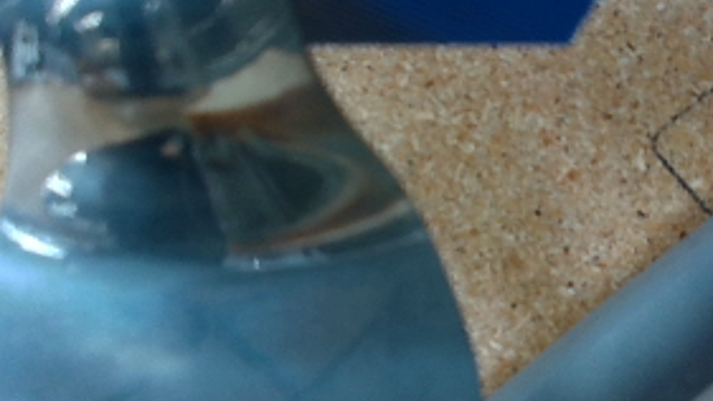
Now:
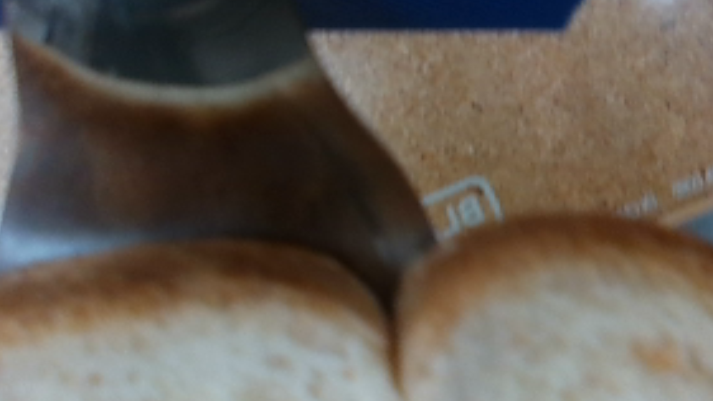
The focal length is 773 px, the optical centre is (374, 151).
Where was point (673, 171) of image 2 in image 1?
out of view
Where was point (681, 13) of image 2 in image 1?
out of view
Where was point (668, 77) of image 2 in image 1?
out of view
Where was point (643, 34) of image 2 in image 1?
out of view
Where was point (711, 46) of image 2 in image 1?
out of view
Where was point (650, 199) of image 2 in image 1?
out of view
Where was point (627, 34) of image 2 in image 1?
out of view
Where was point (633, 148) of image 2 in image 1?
out of view
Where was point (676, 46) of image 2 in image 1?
out of view
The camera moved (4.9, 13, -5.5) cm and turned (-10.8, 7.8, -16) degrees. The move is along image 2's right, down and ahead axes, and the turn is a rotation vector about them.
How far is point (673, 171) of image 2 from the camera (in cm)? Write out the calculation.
Match in image 1: out of view, so can't triangulate
Depth by eye ≈ 20.4 cm
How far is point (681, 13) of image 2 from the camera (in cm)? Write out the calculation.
Match in image 1: out of view, so can't triangulate
Depth by eye ≈ 20.0 cm
